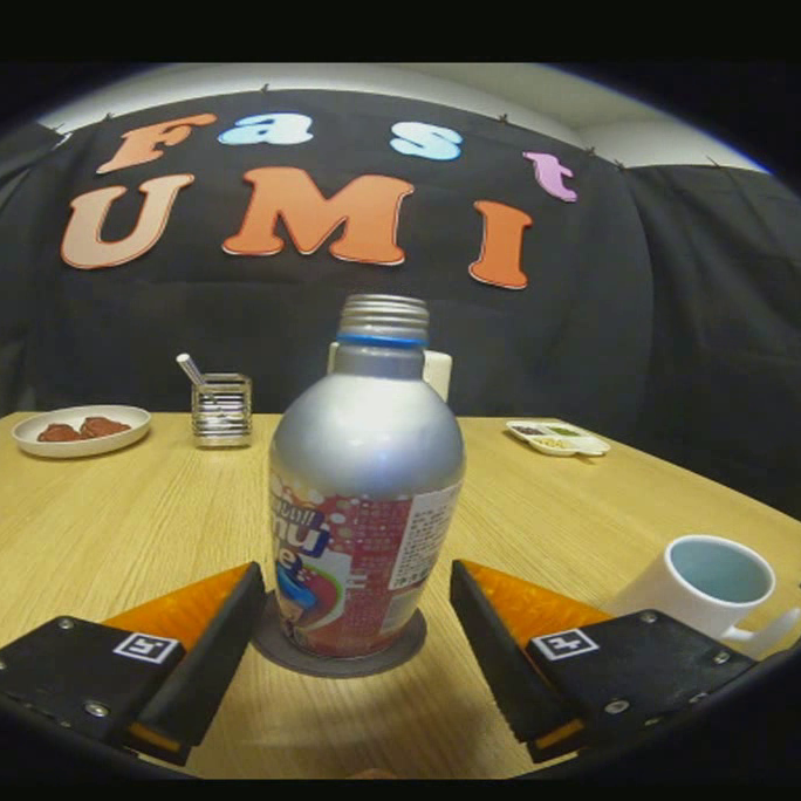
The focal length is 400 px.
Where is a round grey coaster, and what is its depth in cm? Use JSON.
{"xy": [339, 659], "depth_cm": 13.7}
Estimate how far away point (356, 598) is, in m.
0.116
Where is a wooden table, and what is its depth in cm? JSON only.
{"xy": [55, 526], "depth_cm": 21.2}
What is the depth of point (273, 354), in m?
0.664
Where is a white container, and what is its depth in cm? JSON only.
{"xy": [437, 374], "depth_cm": 39.3}
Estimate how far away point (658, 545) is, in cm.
24.5
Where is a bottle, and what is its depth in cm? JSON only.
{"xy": [364, 491], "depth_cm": 9.8}
